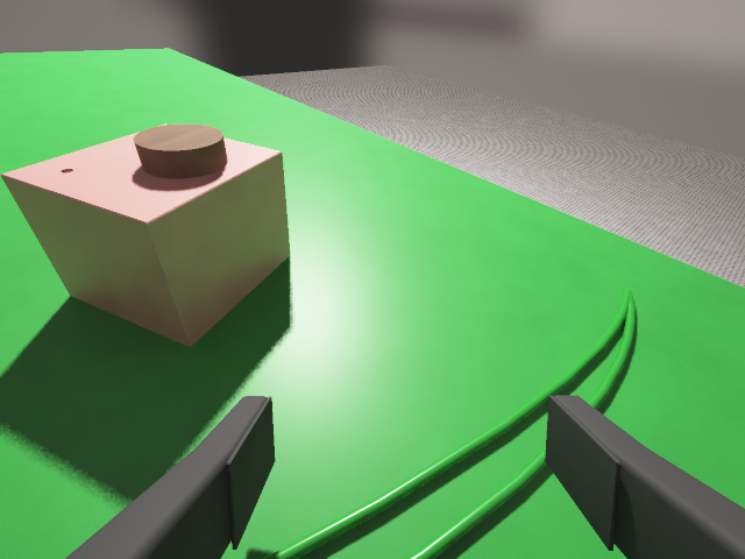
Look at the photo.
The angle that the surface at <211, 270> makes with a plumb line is 0 degrees.
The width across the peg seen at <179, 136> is 4 cm.
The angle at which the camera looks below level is 38 degrees.
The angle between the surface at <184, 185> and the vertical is 90 degrees.
